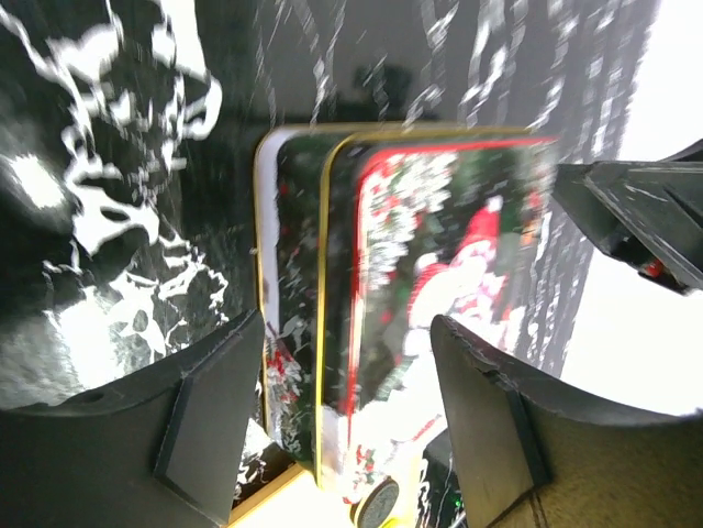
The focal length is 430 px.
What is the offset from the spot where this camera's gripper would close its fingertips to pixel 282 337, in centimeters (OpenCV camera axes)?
(-3.0, 1.2, 4.4)

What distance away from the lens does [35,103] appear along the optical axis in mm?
123

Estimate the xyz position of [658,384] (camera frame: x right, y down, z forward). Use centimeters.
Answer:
(46.3, 17.6, 64.2)

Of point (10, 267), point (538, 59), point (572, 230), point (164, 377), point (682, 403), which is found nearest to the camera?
point (164, 377)

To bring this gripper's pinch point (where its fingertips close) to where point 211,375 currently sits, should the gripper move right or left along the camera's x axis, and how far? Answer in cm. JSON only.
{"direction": "left", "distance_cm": 3.0}

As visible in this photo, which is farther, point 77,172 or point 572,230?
point 572,230

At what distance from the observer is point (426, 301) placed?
0.627 feet

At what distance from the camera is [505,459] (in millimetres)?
81

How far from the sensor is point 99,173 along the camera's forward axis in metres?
0.14

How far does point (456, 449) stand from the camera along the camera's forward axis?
11.8 centimetres

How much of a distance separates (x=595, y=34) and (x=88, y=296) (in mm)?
454

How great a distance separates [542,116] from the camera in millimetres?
360

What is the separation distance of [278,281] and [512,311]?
6.42 inches

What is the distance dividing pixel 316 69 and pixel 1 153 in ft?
0.40

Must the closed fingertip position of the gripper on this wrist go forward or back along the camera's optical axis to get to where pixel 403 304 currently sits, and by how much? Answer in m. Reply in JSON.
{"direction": "forward", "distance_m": 0.030}

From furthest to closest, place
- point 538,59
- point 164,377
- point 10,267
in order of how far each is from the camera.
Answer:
point 538,59 > point 10,267 > point 164,377

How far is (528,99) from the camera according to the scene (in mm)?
334

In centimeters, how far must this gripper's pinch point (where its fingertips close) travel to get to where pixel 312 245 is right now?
3.3

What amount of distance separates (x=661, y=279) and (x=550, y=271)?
0.799ft

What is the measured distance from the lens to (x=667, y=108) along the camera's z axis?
54.1 centimetres

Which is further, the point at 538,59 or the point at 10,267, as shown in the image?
the point at 538,59

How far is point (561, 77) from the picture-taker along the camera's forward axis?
0.36m

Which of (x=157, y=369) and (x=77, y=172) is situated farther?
(x=77, y=172)

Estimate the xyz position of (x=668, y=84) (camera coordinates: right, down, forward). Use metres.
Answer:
(0.397, -0.231, 0.534)

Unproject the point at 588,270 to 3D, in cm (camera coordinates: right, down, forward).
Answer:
(34.0, 0.3, 61.5)

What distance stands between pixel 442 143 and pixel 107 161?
0.12m

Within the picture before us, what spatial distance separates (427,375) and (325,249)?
9.6 centimetres
